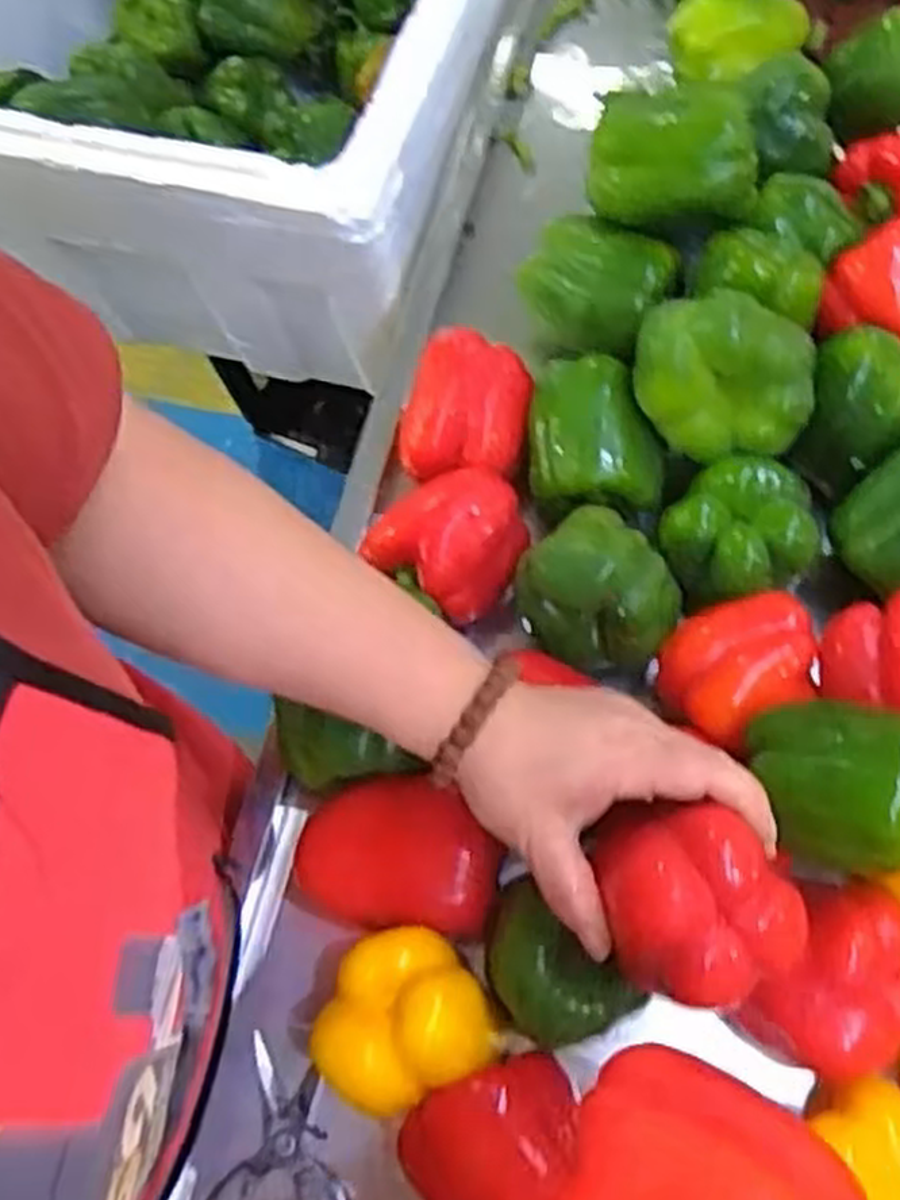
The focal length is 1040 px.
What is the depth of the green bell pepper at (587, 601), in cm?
57.0
